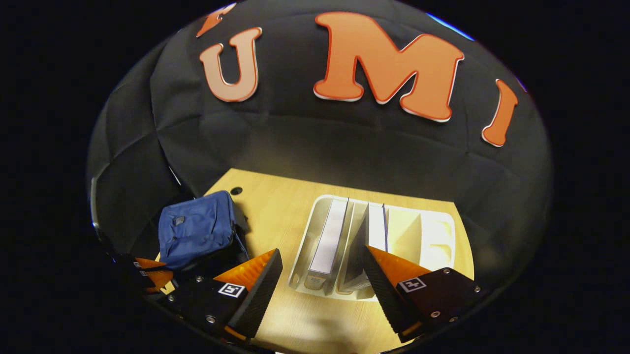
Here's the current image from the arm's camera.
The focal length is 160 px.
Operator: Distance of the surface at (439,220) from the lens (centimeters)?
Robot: ~29.7 cm.
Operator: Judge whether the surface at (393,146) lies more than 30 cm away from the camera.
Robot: Yes.
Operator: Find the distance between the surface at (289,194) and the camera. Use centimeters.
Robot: ~60.0 cm.
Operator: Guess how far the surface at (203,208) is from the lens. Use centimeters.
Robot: ~39.2 cm.
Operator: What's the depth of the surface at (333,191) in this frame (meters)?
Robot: ~0.616 m.
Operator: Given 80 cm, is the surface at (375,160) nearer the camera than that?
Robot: Yes.
